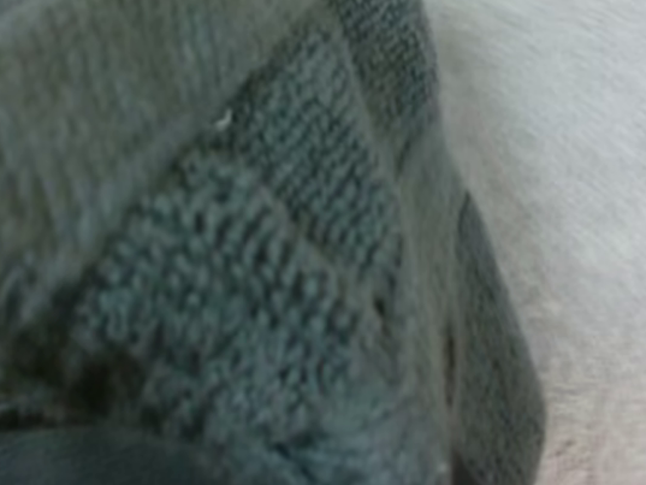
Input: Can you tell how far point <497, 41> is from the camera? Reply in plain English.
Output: Point <497, 41> appears at a camera distance of 18.8 centimeters.
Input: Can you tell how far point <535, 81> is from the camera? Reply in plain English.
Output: Point <535, 81> appears at a camera distance of 19.3 centimeters.
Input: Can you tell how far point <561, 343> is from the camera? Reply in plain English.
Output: Point <561, 343> appears at a camera distance of 20.7 centimeters.
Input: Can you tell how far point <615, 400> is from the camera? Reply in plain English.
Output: Point <615, 400> appears at a camera distance of 21.6 centimeters.
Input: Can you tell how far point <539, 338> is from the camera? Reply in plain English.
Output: Point <539, 338> appears at a camera distance of 20.5 centimeters.
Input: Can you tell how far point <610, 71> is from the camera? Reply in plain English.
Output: Point <610, 71> appears at a camera distance of 19.8 centimeters.
